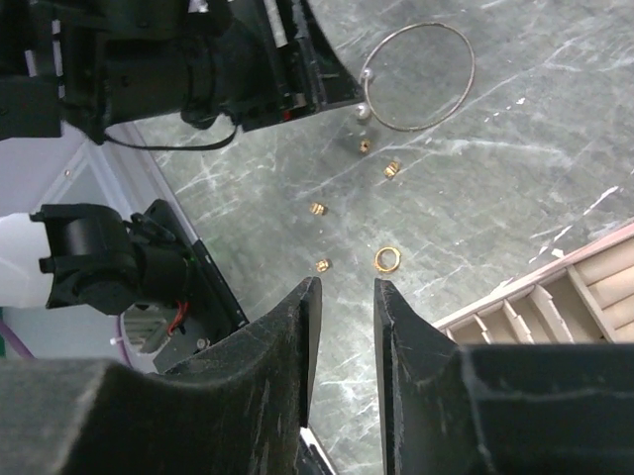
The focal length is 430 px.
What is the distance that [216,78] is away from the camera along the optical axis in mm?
281

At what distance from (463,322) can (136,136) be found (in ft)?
1.659

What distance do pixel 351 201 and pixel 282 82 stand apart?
0.139m

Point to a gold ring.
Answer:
(386,258)

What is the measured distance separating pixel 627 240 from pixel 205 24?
0.280m

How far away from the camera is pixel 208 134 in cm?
52.4

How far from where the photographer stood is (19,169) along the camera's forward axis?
25.26 inches

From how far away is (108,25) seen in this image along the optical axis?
21.9cm

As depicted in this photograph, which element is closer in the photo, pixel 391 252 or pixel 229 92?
pixel 229 92

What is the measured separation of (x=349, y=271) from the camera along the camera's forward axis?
1.291 feet

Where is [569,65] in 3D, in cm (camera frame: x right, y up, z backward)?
(20.1, 13.8, -32.1)

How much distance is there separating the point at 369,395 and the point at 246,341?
0.977ft

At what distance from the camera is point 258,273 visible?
0.449 metres

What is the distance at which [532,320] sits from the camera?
24.4 centimetres

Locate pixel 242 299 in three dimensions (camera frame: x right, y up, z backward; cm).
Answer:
(-7.5, -6.4, -45.4)

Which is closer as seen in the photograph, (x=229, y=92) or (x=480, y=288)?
(x=229, y=92)

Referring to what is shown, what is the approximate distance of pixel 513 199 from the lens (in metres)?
0.327

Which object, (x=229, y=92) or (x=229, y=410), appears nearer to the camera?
(x=229, y=410)
